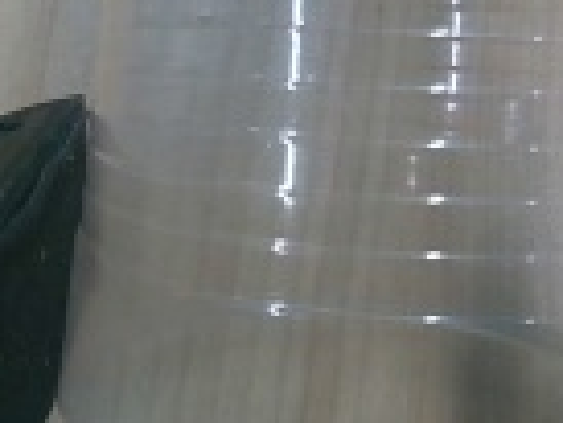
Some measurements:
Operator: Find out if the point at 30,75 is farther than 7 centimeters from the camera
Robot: yes
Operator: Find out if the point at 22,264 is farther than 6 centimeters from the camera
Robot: yes
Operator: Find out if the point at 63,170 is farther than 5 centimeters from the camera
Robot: yes
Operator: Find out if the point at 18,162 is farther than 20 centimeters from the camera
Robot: no
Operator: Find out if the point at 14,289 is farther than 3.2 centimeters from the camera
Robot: yes
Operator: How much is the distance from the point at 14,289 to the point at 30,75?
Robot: Approximately 3.8 inches.
